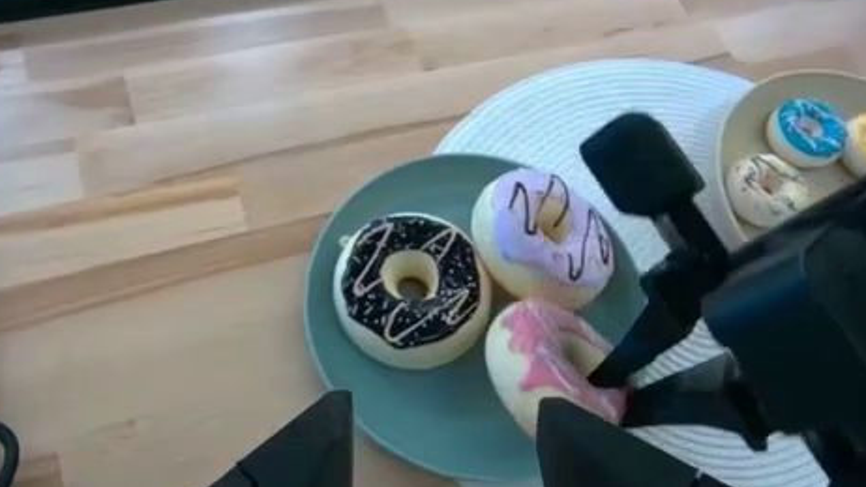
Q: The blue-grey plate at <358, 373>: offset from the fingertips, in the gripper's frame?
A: The TCP reaches the blue-grey plate at <358, 373> after a tool-frame translation of 3.1 cm to the left, 7.9 cm down and 18.6 cm forward.
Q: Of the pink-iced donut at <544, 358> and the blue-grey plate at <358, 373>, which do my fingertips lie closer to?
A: Between the pink-iced donut at <544, 358> and the blue-grey plate at <358, 373>, the closer to the fingers is the pink-iced donut.
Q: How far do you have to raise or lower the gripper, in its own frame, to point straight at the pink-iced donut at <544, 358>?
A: The up/down move of the end effector in its own frame that lines it up with the pink-iced donut at <544, 358> is 5.1 cm down.
